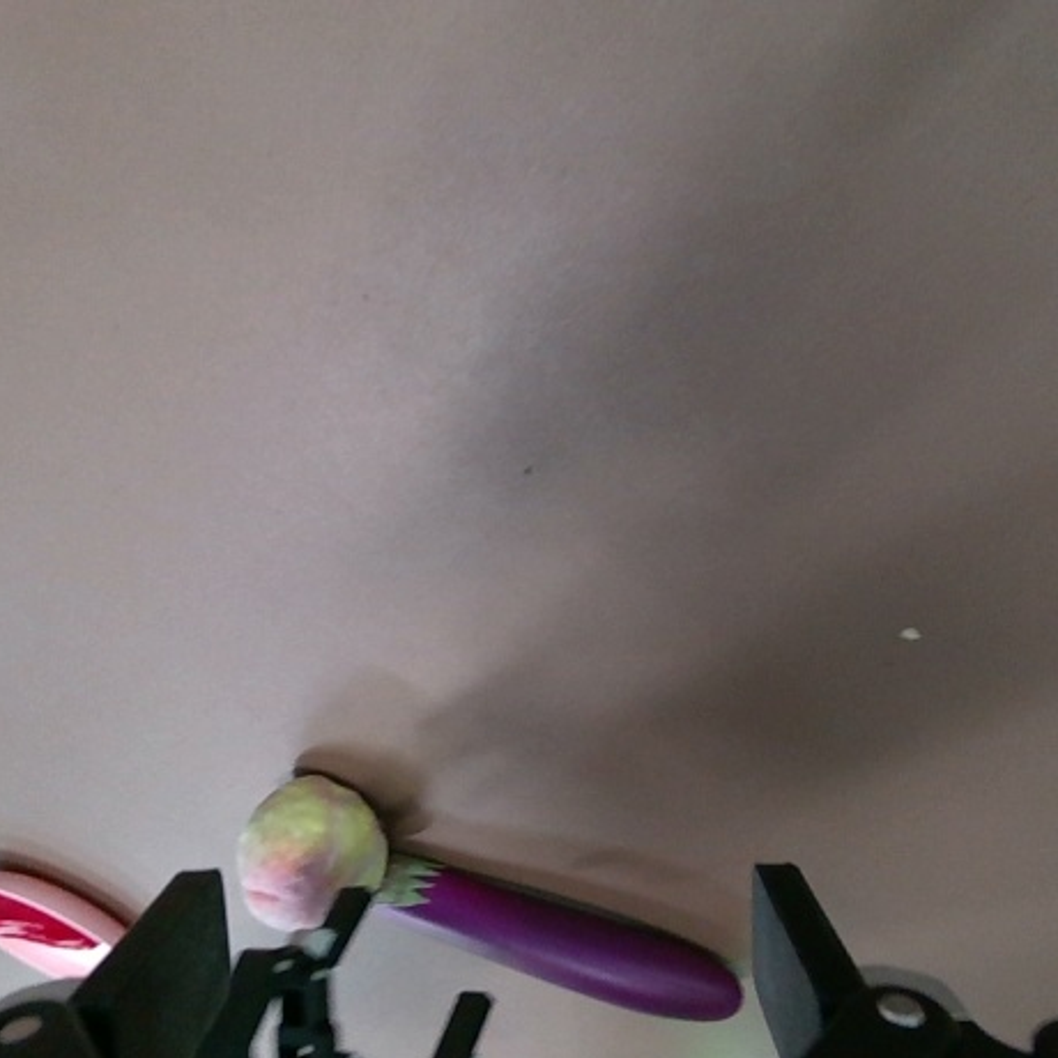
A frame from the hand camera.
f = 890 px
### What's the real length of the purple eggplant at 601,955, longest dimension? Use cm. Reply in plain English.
The estimated length of the purple eggplant at 601,955 is 20.2 cm.

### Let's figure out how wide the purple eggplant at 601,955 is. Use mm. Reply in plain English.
The breadth of the purple eggplant at 601,955 is about 41 mm.

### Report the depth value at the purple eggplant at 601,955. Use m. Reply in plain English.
The purple eggplant at 601,955 has a depth from the camera of 0.463 m.

